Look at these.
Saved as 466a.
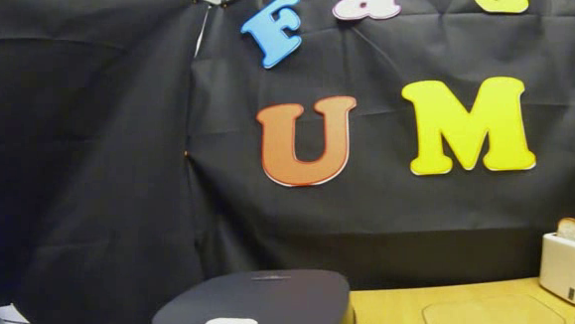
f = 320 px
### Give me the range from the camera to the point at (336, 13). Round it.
~0.97 m

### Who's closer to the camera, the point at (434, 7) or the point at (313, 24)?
The point at (434, 7)

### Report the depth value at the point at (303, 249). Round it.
~0.87 m

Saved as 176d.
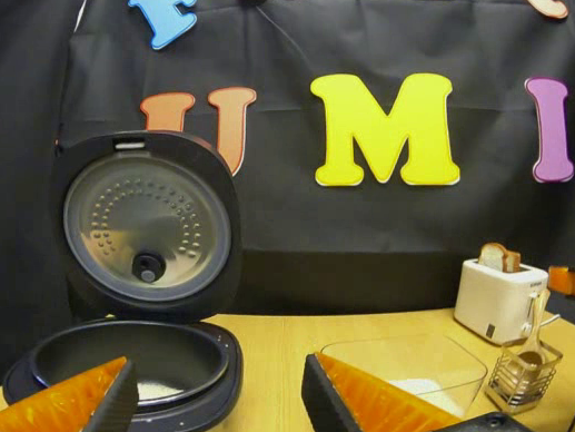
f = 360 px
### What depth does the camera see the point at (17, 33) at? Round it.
~0.67 m

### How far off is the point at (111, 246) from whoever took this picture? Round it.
~0.36 m

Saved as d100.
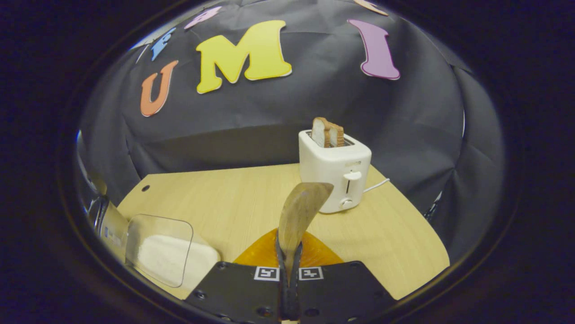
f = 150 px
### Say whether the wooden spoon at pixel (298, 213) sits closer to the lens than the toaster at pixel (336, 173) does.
Yes

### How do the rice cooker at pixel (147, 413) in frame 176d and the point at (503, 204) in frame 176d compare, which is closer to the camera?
The rice cooker at pixel (147, 413) in frame 176d

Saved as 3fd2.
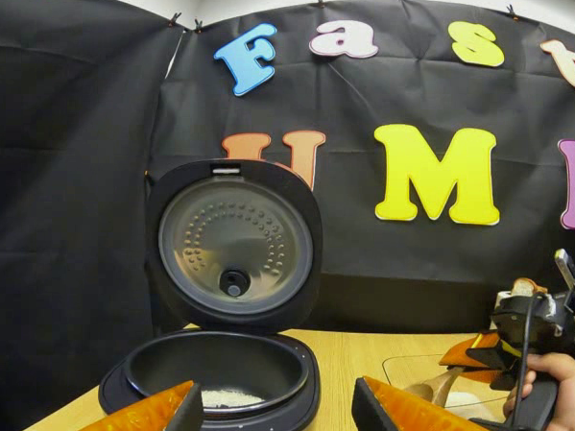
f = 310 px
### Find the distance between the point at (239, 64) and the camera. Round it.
~0.96 m

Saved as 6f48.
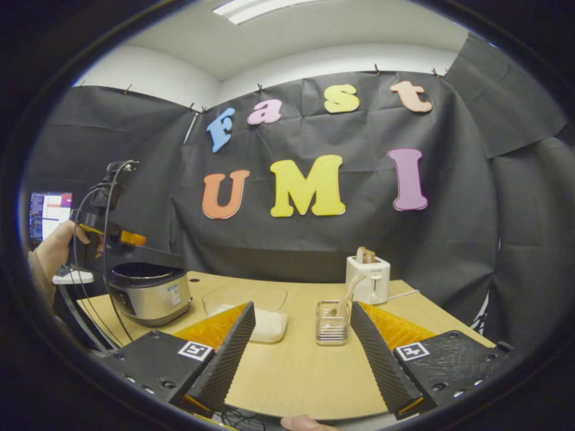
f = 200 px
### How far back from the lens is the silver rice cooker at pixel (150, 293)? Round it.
~0.36 m

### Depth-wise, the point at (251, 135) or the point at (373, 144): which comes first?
The point at (373, 144)

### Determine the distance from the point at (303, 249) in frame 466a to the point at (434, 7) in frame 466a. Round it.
~0.95 m

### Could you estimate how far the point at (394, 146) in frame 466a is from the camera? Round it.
~0.82 m

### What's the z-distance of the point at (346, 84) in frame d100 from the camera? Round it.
~0.34 m

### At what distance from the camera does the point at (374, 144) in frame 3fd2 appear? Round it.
~0.79 m

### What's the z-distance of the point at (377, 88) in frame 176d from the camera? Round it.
~0.76 m

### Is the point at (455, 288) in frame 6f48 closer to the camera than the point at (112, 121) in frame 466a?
Yes

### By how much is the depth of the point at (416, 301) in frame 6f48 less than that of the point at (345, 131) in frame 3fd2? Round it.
0.31 m

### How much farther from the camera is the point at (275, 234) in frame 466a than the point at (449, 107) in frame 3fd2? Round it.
0.19 m

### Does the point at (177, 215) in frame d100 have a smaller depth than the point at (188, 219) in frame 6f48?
Yes

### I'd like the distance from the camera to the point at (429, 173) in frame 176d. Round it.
~0.76 m

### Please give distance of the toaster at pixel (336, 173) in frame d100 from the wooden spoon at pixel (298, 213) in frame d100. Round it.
~0.19 m

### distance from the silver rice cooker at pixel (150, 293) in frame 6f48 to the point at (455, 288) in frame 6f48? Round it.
~1.10 m

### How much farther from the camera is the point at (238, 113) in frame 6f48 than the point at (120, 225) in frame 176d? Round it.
0.78 m

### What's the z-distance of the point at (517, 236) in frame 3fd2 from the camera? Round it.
~0.64 m

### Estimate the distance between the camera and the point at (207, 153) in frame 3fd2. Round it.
~0.93 m

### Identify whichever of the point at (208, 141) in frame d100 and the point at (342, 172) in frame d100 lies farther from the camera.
The point at (208, 141) in frame d100

